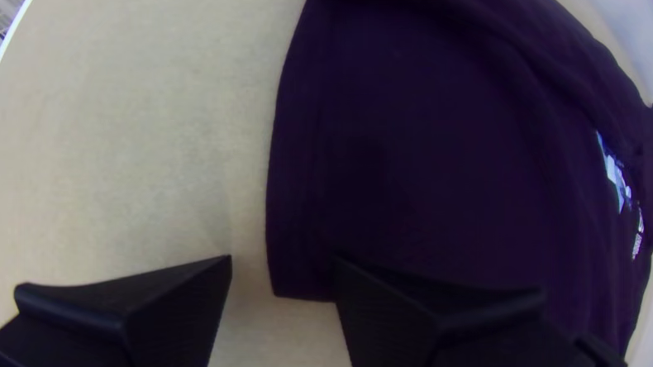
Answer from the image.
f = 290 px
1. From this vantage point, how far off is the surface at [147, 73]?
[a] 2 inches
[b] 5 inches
b
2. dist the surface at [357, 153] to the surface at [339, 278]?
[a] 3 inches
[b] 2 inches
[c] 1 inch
b
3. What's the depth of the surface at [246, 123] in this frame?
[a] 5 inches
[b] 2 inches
a
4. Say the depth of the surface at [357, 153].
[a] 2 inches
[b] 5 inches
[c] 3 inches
b
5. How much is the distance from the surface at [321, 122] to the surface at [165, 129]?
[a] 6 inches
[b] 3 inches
b
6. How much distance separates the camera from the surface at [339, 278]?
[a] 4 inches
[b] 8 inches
a
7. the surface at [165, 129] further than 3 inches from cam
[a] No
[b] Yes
b
